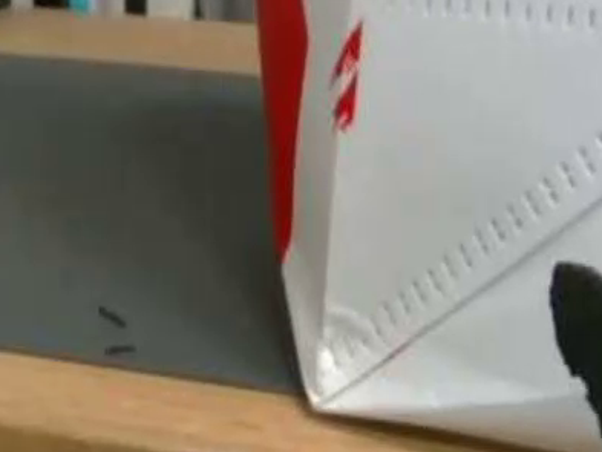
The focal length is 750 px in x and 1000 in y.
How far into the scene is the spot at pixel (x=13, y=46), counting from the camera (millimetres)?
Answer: ~671 mm
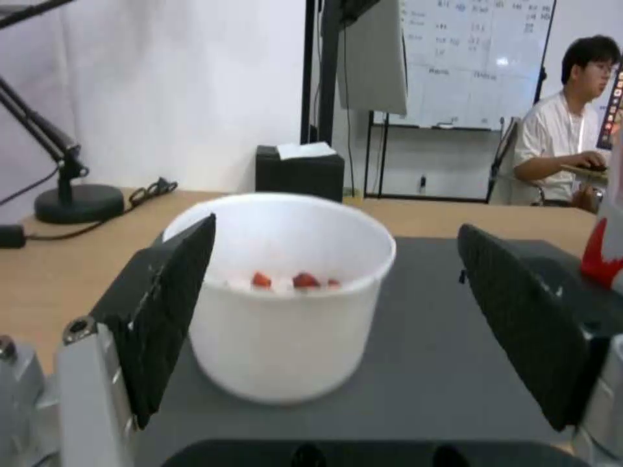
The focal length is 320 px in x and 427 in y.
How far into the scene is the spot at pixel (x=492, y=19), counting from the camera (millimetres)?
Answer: ~2689 mm
